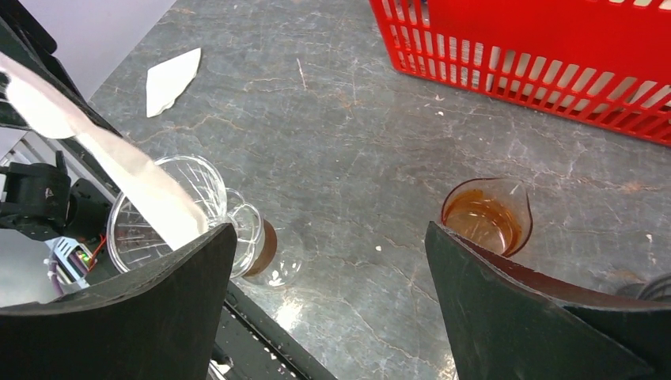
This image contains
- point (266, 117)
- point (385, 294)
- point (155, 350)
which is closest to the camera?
point (155, 350)

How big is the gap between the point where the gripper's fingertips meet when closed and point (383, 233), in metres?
0.29

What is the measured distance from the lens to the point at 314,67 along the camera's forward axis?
0.55 meters

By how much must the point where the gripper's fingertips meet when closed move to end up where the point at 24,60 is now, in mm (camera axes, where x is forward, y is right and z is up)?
(2, -136, 76)

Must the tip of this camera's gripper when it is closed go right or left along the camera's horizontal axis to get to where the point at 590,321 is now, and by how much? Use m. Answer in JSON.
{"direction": "right", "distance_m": 0.044}

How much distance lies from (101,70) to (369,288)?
26.88 inches

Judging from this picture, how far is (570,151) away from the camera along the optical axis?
0.41 metres

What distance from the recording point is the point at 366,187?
17.96 inches

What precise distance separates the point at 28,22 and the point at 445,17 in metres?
0.34

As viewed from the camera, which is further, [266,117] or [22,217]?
[266,117]

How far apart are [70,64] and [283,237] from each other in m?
0.58

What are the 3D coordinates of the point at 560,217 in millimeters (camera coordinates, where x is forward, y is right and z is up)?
(385, 258, -30)

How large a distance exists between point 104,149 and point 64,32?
67.9 cm

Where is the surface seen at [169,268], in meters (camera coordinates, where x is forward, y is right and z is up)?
(0.095, -0.046, -0.022)

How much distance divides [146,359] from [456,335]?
0.09 meters

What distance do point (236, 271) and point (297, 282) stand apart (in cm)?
13.7

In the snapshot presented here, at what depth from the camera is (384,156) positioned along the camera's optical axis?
0.47m

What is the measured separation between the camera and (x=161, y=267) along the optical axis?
9.6cm

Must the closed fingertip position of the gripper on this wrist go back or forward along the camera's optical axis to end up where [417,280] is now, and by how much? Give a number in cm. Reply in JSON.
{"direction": "forward", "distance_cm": 25.2}

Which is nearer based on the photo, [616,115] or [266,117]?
[616,115]

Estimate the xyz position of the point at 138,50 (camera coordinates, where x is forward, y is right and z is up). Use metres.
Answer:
(0.675, -0.392, 0.280)

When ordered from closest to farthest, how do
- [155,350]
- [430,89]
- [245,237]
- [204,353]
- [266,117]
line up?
1. [155,350]
2. [204,353]
3. [245,237]
4. [430,89]
5. [266,117]

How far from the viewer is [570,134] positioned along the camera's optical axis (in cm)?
41.3

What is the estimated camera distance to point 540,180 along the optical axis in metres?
0.40

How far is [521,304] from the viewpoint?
0.07 m

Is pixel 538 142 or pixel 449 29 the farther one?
pixel 538 142

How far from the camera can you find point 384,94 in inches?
19.61
